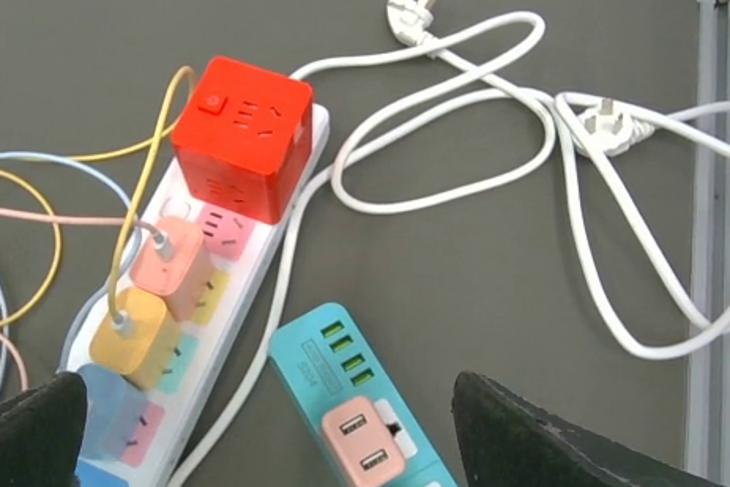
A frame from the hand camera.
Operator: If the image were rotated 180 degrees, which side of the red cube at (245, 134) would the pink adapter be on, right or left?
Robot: left
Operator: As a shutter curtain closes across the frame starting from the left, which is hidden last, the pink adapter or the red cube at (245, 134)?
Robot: the pink adapter
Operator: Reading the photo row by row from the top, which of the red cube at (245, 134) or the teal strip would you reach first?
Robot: the red cube
